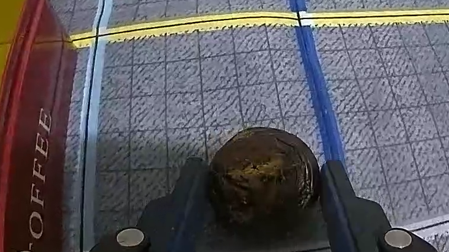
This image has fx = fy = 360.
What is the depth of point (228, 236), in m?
0.125
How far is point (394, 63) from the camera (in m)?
0.170
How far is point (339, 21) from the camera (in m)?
0.182
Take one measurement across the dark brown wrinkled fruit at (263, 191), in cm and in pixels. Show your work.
Real span ≈ 3.4 cm
Endpoints: (262, 227), (266, 127)
Span in the image = √((266 − 262)² + (227 − 127)²) = 100 px
